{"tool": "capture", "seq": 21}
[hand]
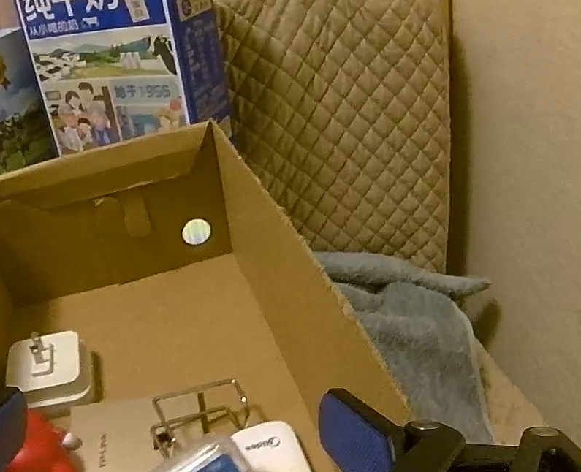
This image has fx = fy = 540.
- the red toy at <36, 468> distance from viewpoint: 10.1 inches
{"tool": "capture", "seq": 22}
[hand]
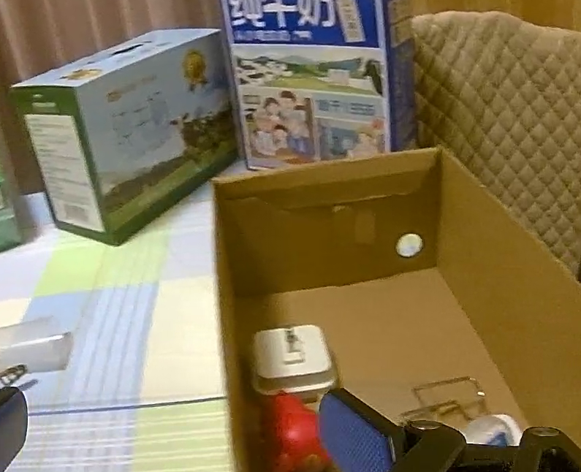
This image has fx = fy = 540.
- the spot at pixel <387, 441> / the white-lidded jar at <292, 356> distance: 12.0 inches
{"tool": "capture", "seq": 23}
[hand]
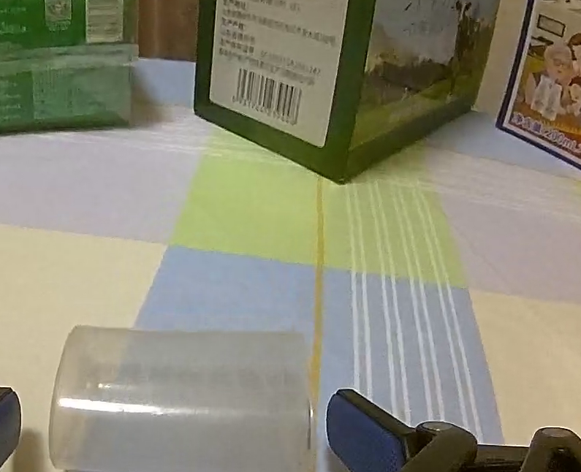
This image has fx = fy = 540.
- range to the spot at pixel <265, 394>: 5.8 inches
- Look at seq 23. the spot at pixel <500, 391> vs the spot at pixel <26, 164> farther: the spot at pixel <26, 164>
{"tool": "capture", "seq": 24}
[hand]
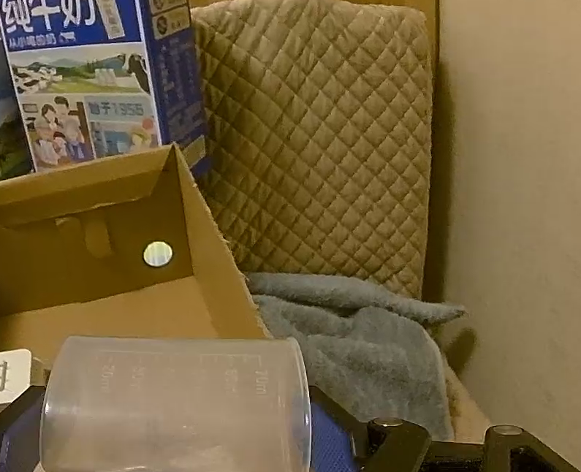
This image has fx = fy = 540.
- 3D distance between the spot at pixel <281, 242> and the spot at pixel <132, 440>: 26.9 inches
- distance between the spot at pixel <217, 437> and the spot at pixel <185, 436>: 0.3 inches
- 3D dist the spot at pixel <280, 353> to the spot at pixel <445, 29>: 31.4 inches
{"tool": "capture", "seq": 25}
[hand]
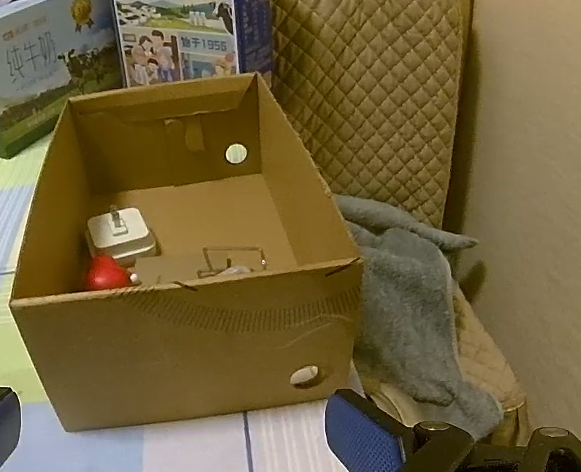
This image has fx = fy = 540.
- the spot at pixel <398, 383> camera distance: 29.7 inches
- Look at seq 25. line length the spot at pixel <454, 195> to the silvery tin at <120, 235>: 32.6 inches
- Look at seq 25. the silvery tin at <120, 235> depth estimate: 19.5 inches
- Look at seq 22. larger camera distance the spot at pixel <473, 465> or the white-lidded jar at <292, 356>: the white-lidded jar at <292, 356>
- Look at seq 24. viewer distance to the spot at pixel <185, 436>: 4.5 inches
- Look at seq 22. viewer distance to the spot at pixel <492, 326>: 16.3 inches
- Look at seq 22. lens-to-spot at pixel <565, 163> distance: 31.4 inches
